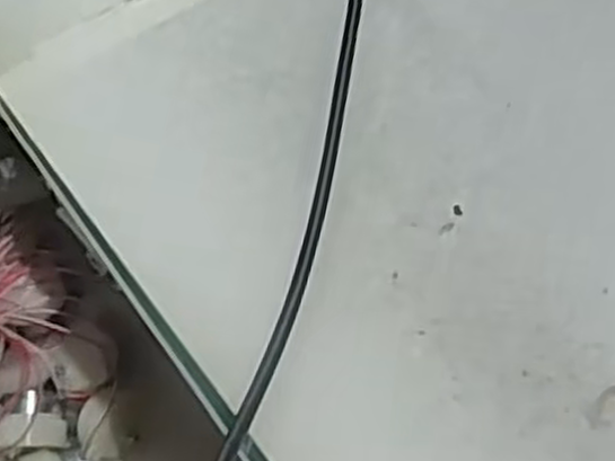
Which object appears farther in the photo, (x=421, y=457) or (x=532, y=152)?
(x=532, y=152)

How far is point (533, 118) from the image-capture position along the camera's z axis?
1.058ft

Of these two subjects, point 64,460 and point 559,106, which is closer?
point 559,106

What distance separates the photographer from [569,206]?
30.4 centimetres

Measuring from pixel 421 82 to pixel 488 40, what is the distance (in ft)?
0.11

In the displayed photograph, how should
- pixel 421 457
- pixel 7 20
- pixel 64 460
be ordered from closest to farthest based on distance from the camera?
1. pixel 421 457
2. pixel 7 20
3. pixel 64 460

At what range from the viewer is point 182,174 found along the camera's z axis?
0.33m

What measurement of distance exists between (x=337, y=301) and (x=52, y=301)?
189 millimetres

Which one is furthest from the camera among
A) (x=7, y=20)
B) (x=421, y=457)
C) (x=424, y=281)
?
(x=7, y=20)

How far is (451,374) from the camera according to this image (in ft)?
0.91

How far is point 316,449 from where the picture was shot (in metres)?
0.27

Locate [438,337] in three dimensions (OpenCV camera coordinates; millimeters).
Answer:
(44, 36, 285)

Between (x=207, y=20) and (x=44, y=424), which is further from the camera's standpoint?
(x=44, y=424)

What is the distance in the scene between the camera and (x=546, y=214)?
0.995 feet

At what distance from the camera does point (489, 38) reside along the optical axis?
1.120 ft

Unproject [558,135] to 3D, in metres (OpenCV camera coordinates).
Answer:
(0.096, -0.036, 0.318)

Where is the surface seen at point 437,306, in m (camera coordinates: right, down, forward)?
(0.045, 0.026, 0.291)

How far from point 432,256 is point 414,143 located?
0.05 metres

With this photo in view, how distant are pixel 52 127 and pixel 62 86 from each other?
19 mm

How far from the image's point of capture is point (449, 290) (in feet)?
0.96

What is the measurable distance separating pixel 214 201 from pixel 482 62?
0.389 ft

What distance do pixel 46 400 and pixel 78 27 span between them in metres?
0.18

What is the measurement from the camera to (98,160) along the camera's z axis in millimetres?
334
